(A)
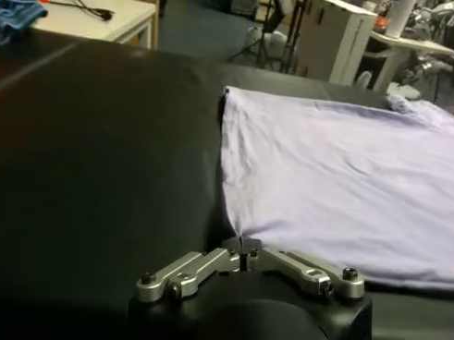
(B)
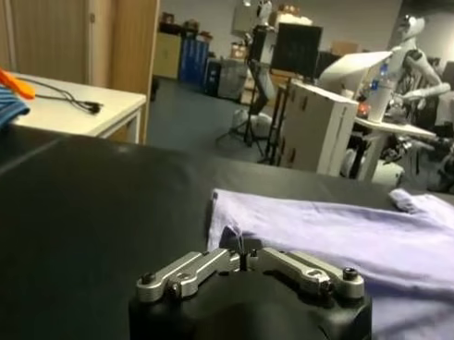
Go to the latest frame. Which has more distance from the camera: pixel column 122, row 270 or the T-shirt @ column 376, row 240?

T-shirt @ column 376, row 240

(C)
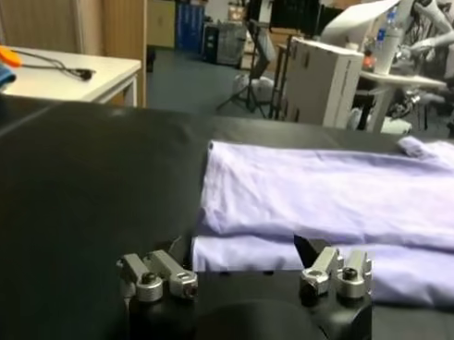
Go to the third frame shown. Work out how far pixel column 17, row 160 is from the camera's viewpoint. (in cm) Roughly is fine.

37

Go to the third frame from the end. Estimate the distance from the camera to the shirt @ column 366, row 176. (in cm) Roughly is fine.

37

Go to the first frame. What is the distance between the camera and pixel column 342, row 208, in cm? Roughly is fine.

31

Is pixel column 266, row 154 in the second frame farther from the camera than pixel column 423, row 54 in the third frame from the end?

Yes.

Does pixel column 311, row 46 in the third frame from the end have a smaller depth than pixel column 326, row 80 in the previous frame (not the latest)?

Yes.

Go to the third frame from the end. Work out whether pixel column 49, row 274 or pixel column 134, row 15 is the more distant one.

pixel column 134, row 15

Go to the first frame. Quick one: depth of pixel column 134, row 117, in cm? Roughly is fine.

41

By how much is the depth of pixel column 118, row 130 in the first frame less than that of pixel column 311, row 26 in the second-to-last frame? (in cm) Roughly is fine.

166

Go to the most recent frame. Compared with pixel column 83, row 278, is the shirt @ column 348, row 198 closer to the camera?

No.

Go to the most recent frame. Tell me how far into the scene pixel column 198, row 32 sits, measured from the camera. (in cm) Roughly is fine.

663

